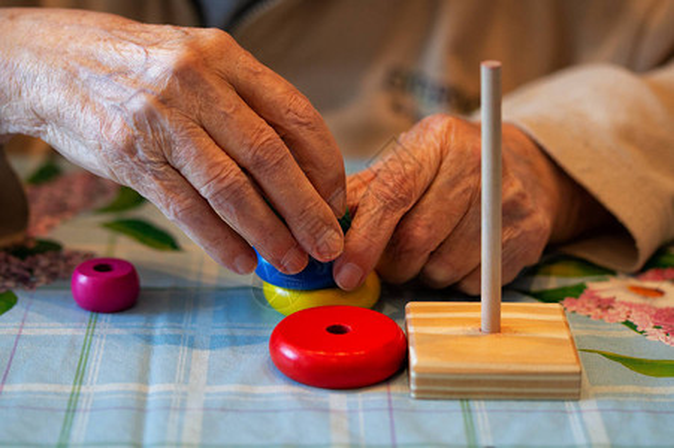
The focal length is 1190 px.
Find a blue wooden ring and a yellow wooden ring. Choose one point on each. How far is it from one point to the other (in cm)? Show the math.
Blue wooden ring: at (298, 280), depth ≈ 58.3 cm
Yellow wooden ring: at (322, 296), depth ≈ 58.6 cm
Gap across the image ≈ 1.4 cm
Depth gap = 58.6 - 58.3 = 0.3 cm
Total distance = sqrt(gap across the image^2 + depth gap^2) = sqrt(1.4^2 + 0.3^2) = 1.4 cm
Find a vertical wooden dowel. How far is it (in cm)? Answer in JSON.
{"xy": [489, 196], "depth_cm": 52.4}
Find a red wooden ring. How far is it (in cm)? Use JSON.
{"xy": [338, 347], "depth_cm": 52.6}
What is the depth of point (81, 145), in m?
0.586
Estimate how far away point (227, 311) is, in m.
0.597
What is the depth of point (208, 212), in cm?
56.1
